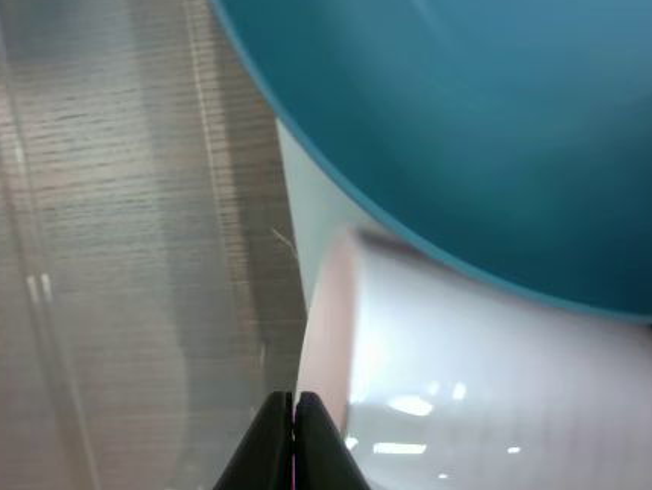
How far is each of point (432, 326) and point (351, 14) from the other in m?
0.09

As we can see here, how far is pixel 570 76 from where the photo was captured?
0.14 metres

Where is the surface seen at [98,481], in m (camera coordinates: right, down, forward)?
(-0.090, 0.094, 0.190)

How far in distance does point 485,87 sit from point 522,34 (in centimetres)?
1.7

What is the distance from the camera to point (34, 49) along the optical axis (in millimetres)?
164

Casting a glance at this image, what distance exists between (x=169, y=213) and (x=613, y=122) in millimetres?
141

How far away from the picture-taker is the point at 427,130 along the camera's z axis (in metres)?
0.14

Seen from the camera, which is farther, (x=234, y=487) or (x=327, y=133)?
(x=327, y=133)

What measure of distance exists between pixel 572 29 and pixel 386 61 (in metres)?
0.05

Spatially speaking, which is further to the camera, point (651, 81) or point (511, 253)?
point (651, 81)

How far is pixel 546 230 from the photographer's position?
4.87 inches

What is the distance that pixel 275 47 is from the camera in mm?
106

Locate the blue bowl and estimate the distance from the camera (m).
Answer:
(526,104), 0.145 m

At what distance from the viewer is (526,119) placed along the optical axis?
0.14 meters

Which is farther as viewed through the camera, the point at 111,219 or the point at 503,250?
the point at 111,219

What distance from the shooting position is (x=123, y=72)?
0.16 m

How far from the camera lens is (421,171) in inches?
5.01

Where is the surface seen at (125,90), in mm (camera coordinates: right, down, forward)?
(-69, -53, 165)
